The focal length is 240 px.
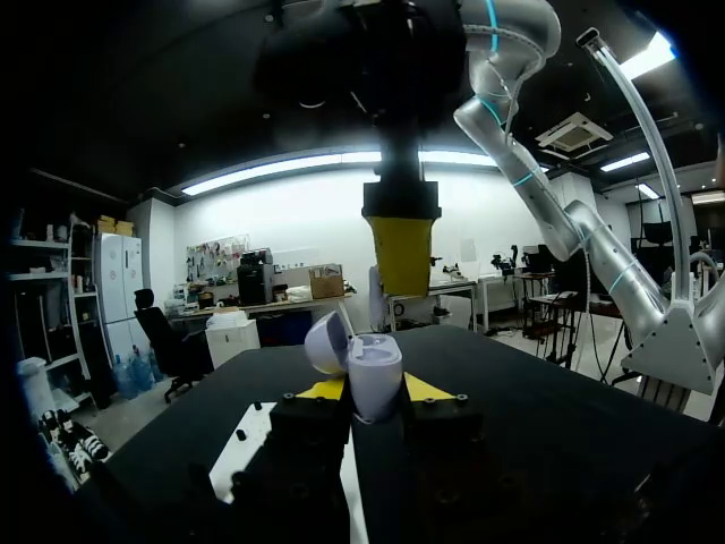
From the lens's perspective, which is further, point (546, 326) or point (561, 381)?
point (546, 326)

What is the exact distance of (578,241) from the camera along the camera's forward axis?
0.44 metres

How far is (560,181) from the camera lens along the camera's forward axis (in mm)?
3543

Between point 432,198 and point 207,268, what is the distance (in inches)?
147.93

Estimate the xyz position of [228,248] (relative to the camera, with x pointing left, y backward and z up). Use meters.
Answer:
(2.139, -2.875, 0.524)

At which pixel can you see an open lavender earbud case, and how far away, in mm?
[374,375], 87 mm

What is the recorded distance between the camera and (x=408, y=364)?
464 mm

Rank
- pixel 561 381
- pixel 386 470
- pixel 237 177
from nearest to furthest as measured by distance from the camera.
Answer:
pixel 386 470, pixel 561 381, pixel 237 177

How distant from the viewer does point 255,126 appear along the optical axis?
243.9 cm

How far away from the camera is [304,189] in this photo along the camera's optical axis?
3027 mm

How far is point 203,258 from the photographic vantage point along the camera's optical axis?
284.2 cm

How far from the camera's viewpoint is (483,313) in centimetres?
297.9

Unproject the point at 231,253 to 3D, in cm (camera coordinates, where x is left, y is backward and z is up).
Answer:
(207.2, -287.8, 45.5)

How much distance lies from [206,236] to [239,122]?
68.12 inches

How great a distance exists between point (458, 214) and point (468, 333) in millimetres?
3029

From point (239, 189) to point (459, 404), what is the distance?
3.83m

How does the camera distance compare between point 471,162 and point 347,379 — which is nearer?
point 347,379

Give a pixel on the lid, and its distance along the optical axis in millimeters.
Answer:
(326, 341), 93 millimeters

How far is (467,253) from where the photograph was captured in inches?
113.76
